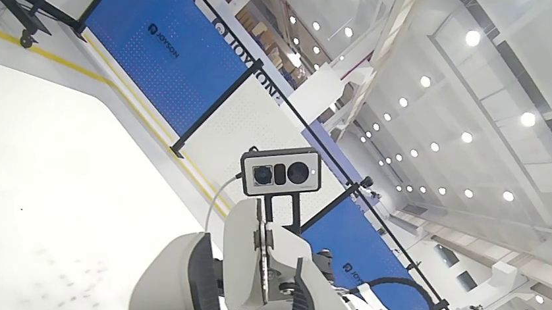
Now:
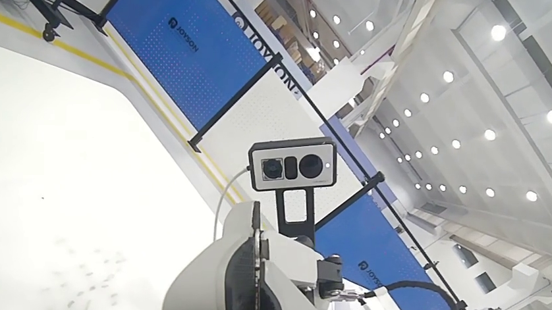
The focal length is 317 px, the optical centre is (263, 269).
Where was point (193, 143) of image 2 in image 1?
[175, 149]
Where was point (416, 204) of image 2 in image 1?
[398, 206]
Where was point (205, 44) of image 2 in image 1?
[186, 50]
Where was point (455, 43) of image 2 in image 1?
[431, 49]
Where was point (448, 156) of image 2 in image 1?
[427, 158]
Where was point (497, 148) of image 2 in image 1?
[474, 150]
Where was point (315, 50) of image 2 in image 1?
[296, 55]
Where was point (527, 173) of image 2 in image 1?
[503, 174]
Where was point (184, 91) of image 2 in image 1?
[166, 96]
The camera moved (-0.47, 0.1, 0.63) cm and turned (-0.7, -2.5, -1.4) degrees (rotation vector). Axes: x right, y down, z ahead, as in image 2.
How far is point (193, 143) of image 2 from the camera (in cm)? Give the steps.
Match in image 1: (175, 149)
Lens distortion: small
With the camera's turn undone = (175, 149) rotated by (0.7, 2.5, 1.4) degrees = (192, 144)
Shift in x = 192 − 193 = -1 px, too small to triangulate
Estimated depth ≈ 323.2 cm
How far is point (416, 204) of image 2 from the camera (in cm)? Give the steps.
Match in image 1: (398, 206)
Lens distortion: small
With the camera's turn undone = (398, 206) rotated by (0.7, 2.5, 1.4) degrees = (417, 204)
Shift in x = 417 − 416 = 1 px, too small to triangulate
Estimated depth ≈ 694.2 cm
